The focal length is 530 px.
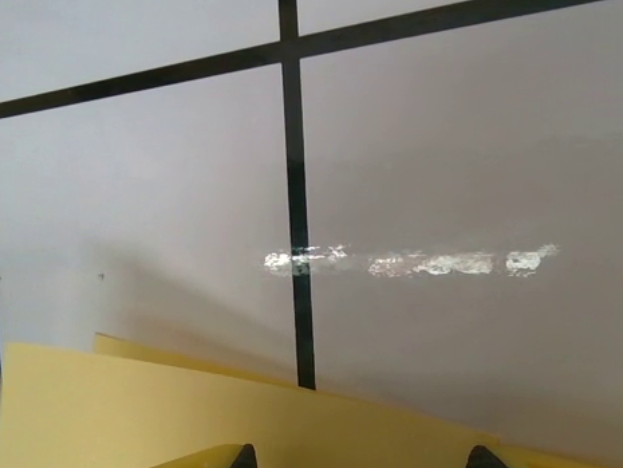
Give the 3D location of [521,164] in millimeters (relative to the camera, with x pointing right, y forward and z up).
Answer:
(33, 82, 11)

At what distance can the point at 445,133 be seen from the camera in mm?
88

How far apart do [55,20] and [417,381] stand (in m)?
0.117

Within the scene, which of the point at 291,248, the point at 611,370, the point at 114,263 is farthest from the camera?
the point at 114,263

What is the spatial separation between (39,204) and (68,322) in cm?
3.1

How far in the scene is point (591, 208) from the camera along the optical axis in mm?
77

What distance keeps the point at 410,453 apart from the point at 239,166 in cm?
6.4

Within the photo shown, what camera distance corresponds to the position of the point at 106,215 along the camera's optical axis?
0.127 meters

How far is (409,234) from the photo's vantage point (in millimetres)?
91

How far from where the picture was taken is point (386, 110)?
0.093 meters

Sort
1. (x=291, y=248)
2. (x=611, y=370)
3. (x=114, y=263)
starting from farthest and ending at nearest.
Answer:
(x=114, y=263) > (x=291, y=248) > (x=611, y=370)

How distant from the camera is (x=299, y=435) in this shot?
4.02 inches

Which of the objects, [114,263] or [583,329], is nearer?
[583,329]

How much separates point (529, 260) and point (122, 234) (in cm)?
8.9

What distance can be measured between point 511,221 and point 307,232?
0.038 m

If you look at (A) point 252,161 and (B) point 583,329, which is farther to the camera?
(A) point 252,161

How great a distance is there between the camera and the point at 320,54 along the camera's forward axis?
99mm

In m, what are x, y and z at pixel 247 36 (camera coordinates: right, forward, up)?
(-0.012, 0.106, 0.038)

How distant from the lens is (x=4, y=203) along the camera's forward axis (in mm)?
146

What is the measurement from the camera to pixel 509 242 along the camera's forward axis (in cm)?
8.3

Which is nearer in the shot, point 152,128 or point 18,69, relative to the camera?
point 152,128

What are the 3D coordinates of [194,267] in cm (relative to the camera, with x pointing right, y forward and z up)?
(-2.5, 11.5, -0.7)

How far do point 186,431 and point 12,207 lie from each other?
0.076 meters
